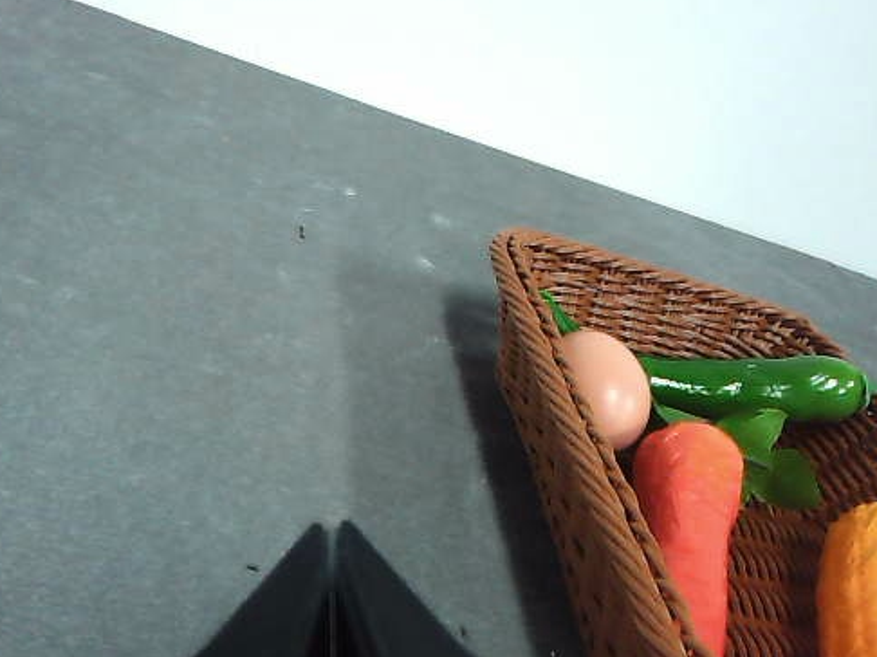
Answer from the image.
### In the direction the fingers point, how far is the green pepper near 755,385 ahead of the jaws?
25.5 centimetres

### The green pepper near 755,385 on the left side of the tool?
no

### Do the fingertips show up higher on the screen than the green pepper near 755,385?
no

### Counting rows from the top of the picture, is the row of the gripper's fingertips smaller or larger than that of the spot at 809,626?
smaller

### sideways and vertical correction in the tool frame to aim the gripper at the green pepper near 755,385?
right by 19.9 centimetres, down by 8.2 centimetres

